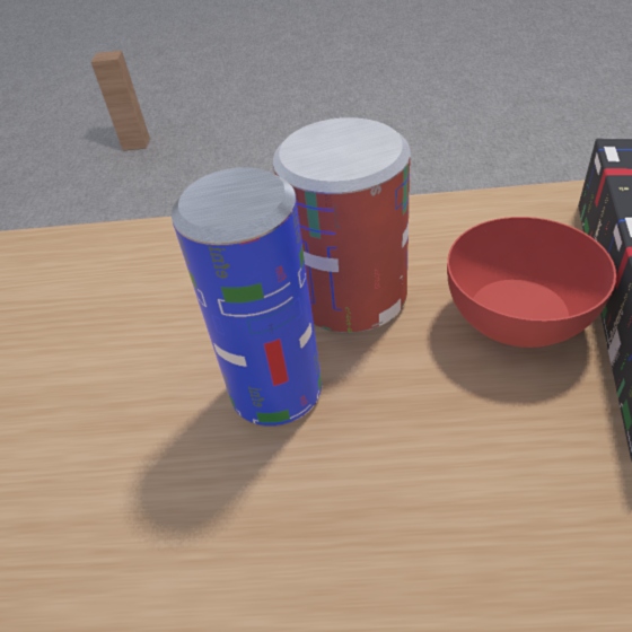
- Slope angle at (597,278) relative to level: 74°
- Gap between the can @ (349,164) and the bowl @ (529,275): 24 mm
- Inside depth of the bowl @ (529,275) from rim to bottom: 37 mm
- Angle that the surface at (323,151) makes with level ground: 0°
